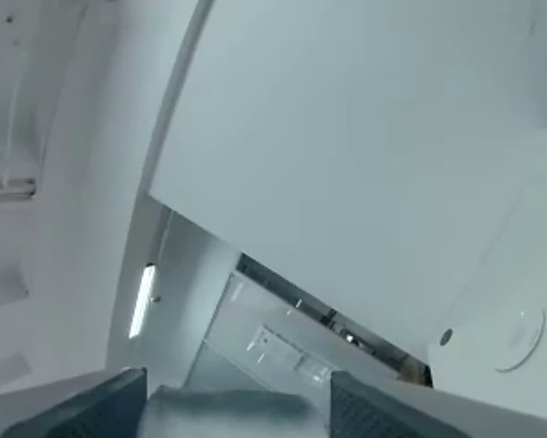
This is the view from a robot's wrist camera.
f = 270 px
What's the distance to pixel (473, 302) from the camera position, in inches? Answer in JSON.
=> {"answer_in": 30.2}
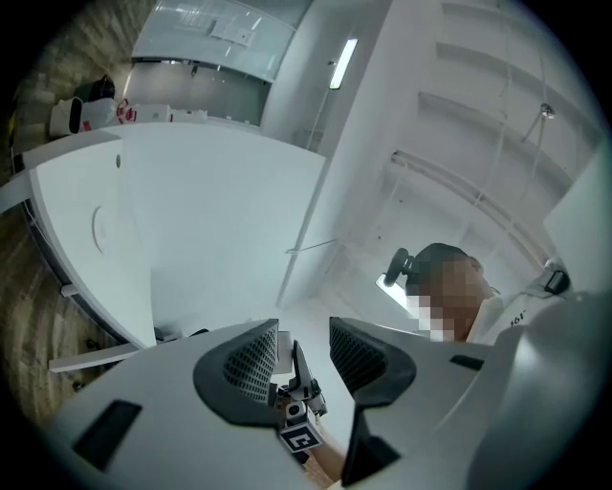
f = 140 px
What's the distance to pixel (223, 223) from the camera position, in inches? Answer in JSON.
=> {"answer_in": 39.5}
